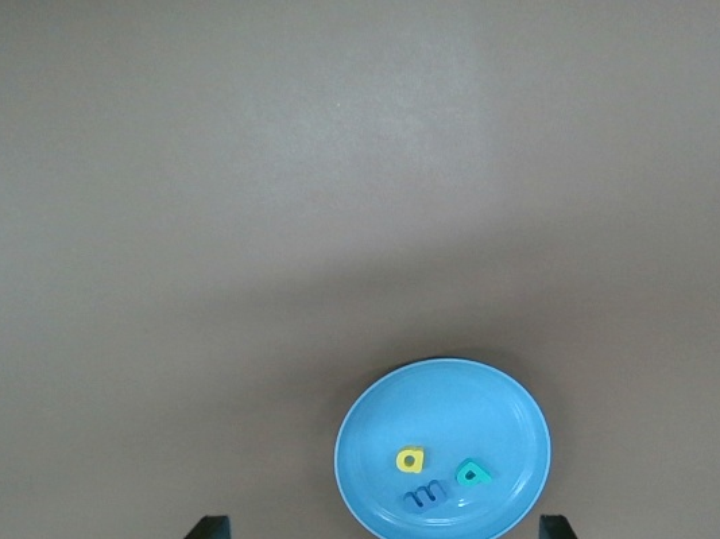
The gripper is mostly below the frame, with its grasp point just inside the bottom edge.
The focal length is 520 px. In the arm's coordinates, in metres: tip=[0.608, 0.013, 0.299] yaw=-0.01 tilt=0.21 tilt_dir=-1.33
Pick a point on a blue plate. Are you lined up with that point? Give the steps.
Blue plate: at (444, 448)
Where the gripper would land: (388, 300)
Offset right in the picture ≈ 0.048 m
Offset up in the picture ≈ -0.143 m
Picture right, in the arm's axes = (cos(yaw), sin(yaw)) = (cos(-0.01), sin(-0.01)) = (1.000, -0.010)
Picture up, in the arm's axes = (-sin(yaw), cos(yaw)) = (0.010, 1.000)
Move = offset right * picture right + offset up * picture up = 0.048 * (1.000, -0.010) + (-0.143) * (0.010, 1.000) = (0.047, -0.143) m
Goal = tip + move = (0.608, 0.013) + (0.047, -0.143) = (0.655, -0.130) m
Distance to move = sqrt(0.047^2 + (-0.143)^2) = 0.151 m
Lined up (within 0.02 m)? 0.151 >= 0.02, so no
